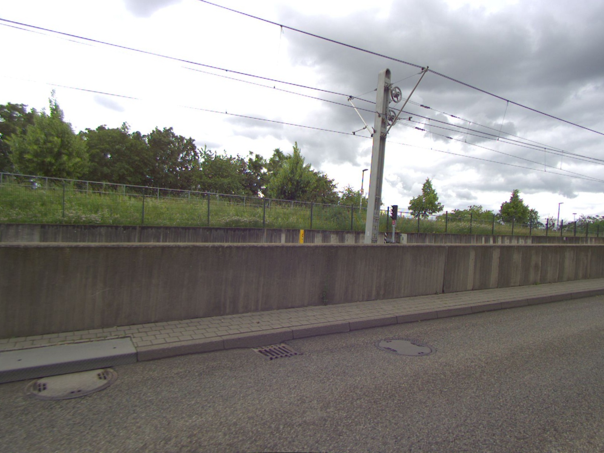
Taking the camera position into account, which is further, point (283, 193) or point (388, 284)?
point (283, 193)

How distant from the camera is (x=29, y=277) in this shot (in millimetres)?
4207

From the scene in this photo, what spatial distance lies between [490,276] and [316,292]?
5260 millimetres

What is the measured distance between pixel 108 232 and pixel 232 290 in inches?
350

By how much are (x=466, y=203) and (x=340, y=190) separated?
26239 millimetres

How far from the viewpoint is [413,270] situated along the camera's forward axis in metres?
7.84

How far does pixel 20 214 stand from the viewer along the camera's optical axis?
11.6 meters

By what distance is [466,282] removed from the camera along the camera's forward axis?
347 inches

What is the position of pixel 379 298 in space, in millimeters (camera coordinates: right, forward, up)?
(1456, 7073, -1316)

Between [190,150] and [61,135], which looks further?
[190,150]

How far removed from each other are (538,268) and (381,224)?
34.2ft

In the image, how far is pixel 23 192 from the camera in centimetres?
1271

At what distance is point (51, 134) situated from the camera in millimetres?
17524

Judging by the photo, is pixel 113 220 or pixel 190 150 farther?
pixel 190 150

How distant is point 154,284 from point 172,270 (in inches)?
11.6

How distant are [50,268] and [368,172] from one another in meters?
10.7

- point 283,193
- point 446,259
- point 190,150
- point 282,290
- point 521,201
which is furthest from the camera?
point 190,150

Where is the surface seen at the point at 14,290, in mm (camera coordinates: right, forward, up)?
(-3298, 4142, -711)

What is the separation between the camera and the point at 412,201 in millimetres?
34750

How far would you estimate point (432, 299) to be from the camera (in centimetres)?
727

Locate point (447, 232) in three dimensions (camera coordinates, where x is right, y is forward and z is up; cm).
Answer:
(873, 2266, -34)

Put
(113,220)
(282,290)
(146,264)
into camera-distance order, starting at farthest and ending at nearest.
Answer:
(113,220) > (282,290) > (146,264)

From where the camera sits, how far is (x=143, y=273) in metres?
4.92
